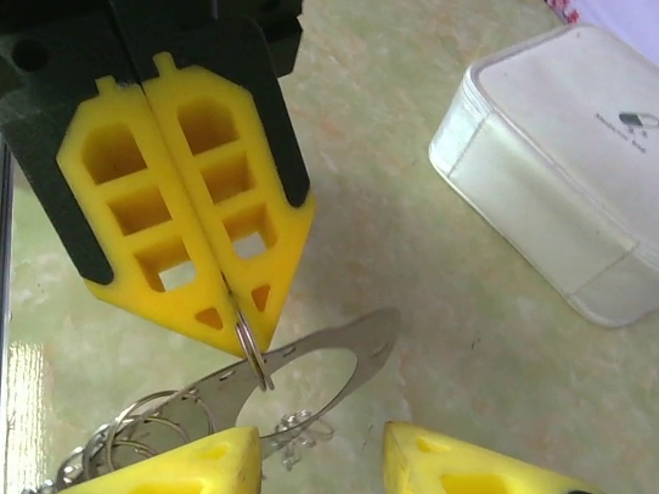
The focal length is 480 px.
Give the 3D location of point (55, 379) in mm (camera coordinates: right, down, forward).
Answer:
(-179, 86, 299)

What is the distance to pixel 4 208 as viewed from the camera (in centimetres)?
35.9

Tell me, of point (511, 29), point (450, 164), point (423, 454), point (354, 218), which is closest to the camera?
point (423, 454)

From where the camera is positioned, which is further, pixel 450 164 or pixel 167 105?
pixel 450 164

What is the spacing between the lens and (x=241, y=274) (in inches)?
4.05

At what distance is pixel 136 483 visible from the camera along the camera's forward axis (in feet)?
0.223

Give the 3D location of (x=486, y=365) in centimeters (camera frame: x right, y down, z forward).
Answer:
(12.3, 9.3, 37.2)

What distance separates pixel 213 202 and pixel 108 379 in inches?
9.96

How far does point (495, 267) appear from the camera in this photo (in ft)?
1.403

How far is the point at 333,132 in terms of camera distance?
1.576 feet

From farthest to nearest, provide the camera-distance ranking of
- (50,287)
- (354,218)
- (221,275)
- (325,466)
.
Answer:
(354,218) → (50,287) → (325,466) → (221,275)

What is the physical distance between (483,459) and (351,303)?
30.4cm

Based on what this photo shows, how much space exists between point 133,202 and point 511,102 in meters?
0.387

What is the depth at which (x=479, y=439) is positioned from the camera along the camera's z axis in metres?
0.338

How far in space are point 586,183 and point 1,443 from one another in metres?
0.445

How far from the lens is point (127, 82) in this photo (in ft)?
0.298

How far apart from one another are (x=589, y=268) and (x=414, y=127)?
224 mm

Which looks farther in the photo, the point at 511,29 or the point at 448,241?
the point at 511,29

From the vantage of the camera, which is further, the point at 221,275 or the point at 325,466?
the point at 325,466

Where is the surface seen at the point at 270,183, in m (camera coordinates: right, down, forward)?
(-0.013, -0.014, 0.102)

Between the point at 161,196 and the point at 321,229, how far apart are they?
0.314m

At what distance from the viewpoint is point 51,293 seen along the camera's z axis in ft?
1.078

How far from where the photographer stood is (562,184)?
0.380m
